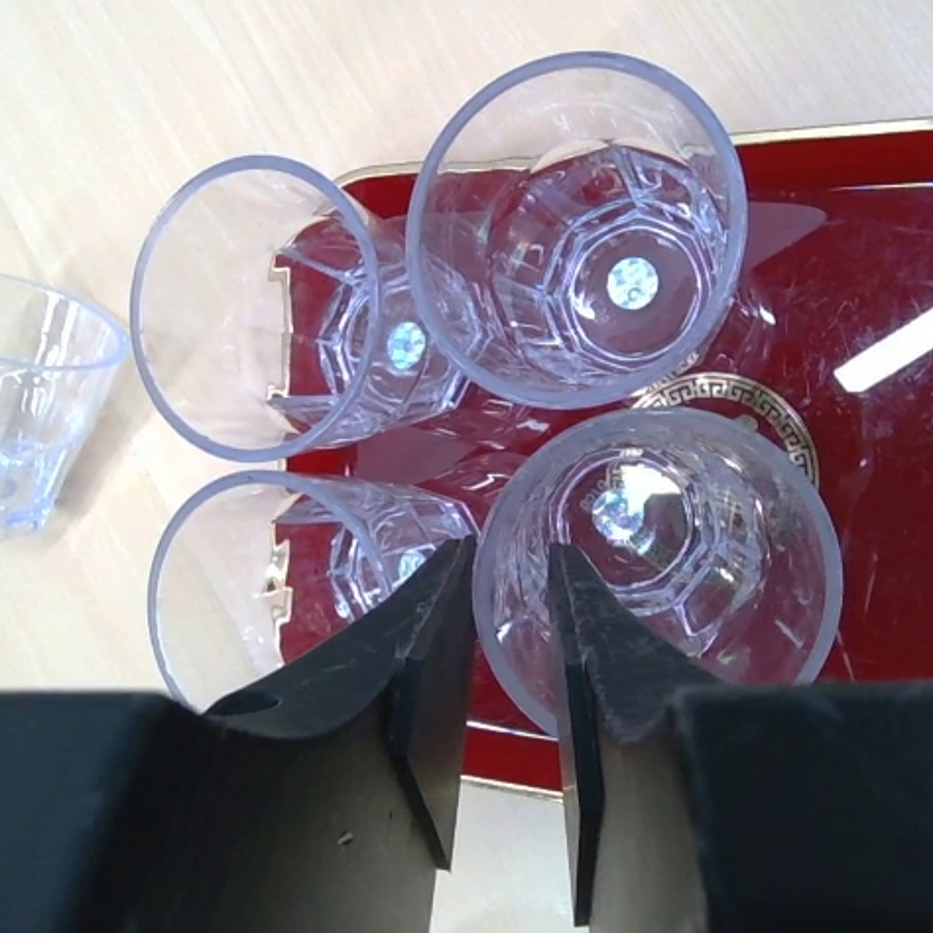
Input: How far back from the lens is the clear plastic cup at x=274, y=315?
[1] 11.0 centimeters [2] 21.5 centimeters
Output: 2
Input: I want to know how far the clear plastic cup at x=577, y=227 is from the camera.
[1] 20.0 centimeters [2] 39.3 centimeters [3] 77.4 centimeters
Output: 1
